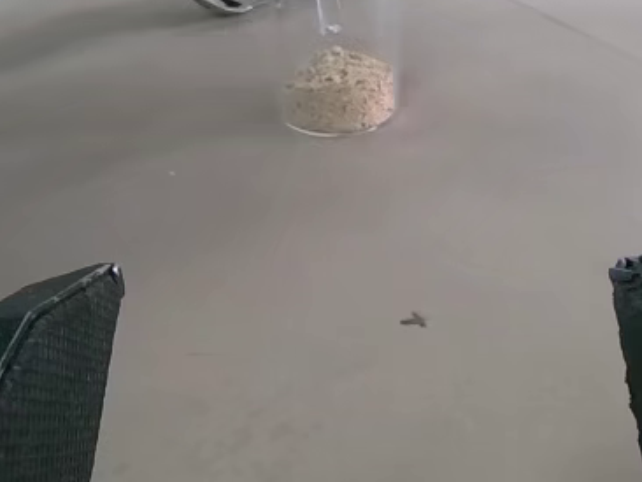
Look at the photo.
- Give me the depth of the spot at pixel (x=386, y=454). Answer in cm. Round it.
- 18cm.
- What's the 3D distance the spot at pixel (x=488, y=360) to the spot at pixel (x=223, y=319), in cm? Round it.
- 9cm.
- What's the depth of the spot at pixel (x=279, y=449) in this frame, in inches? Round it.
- 7in.
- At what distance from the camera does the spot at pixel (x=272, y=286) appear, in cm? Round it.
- 24cm.
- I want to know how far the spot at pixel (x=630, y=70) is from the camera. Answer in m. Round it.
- 0.36m.
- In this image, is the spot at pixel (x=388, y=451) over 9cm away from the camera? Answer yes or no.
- Yes.
